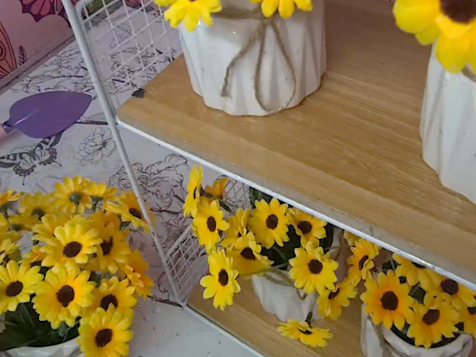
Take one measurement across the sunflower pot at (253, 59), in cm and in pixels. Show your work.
Real size: about 8.3 cm
Edges: (184, 52), (325, 52)
Size in the image = 325 - 184 = 141 px
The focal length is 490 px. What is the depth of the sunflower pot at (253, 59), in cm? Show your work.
Depth = focal length * real size / size in the image = 490 * 8.3 / 141 = 28.8 cm
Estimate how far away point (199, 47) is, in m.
0.27
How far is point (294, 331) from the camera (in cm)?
35.2
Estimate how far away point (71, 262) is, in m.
0.34
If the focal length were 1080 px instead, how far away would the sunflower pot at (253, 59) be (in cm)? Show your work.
Depth = focal length * real size / size in the image = 1080 * 8.3 / 141 = 63.6 cm
